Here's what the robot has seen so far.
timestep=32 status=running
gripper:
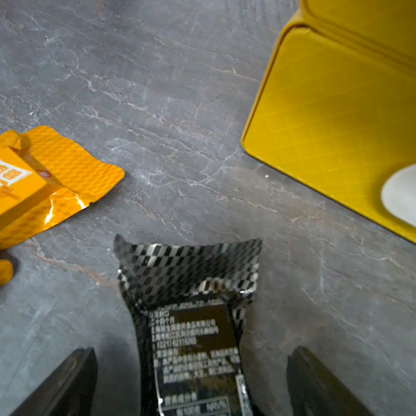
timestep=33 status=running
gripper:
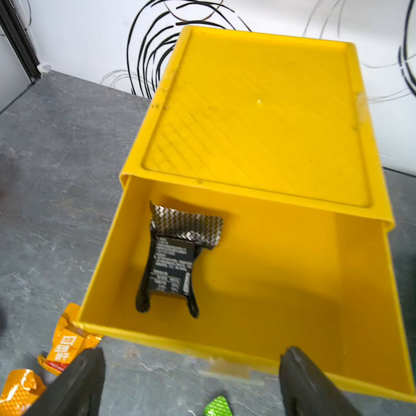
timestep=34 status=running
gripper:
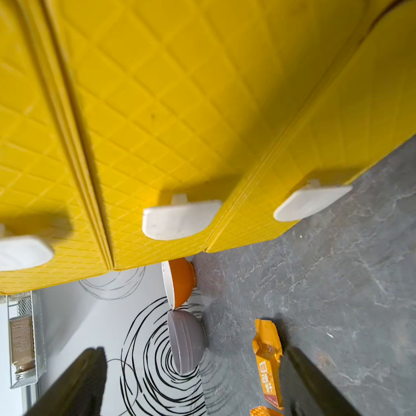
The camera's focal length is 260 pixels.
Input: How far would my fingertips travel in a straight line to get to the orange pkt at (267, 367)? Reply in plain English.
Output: Roughly 20.4 cm.
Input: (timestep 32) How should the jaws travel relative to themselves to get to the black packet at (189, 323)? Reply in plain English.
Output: Looks like 0.2 cm to the left, 0.7 cm up and 1.0 cm forward.
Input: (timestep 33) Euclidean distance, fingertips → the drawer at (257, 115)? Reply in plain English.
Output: The drawer at (257, 115) is 18.5 cm away.
